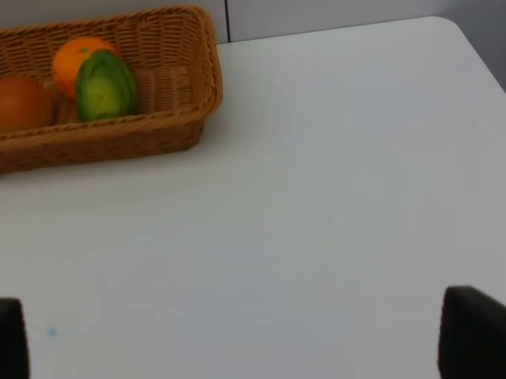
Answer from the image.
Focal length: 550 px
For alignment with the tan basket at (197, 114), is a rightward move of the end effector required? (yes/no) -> No
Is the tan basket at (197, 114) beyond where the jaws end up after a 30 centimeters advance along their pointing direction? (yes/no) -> Yes
